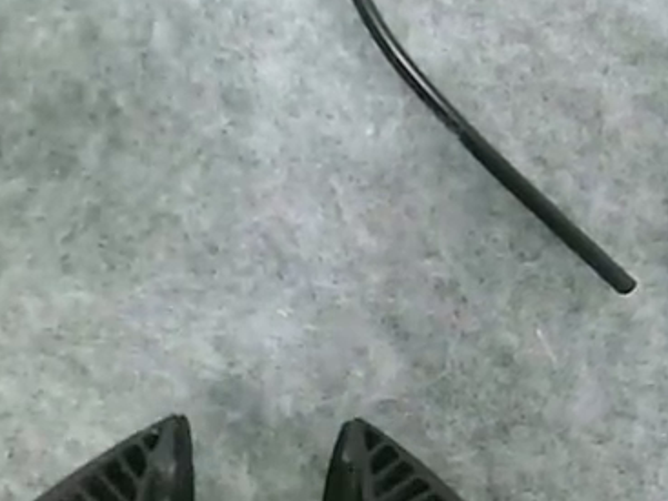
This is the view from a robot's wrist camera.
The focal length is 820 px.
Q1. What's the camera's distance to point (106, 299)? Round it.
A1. 14 cm

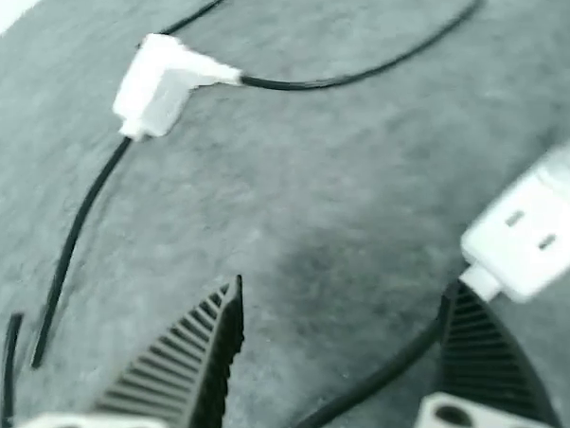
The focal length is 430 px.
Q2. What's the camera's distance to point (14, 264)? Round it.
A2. 24 cm

